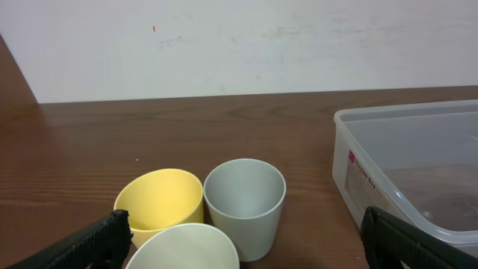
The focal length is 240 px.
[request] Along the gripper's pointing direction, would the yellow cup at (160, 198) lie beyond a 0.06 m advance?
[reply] Yes
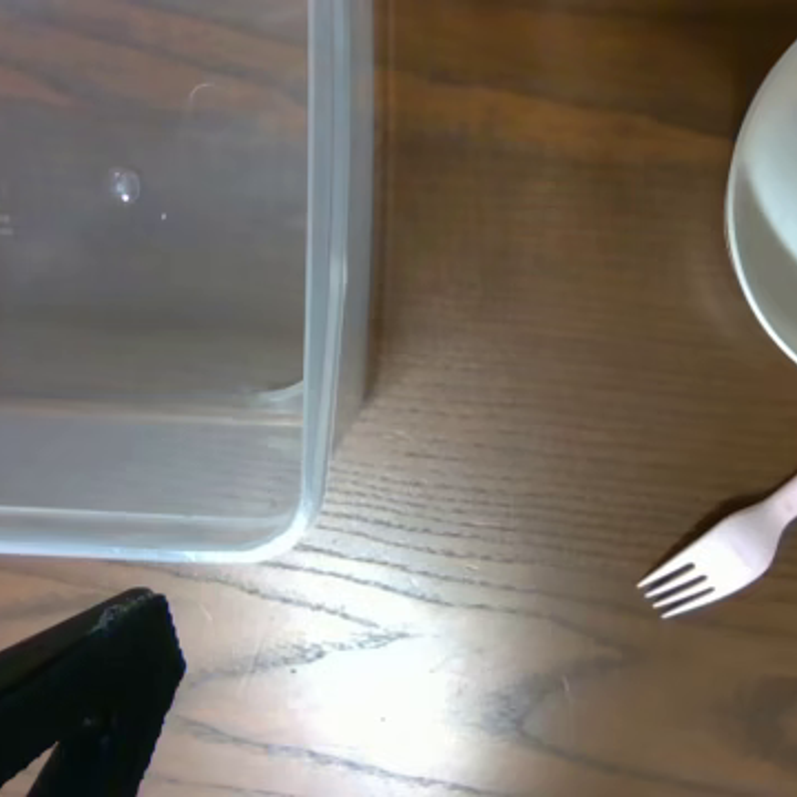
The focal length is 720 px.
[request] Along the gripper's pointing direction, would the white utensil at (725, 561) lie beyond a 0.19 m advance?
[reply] No
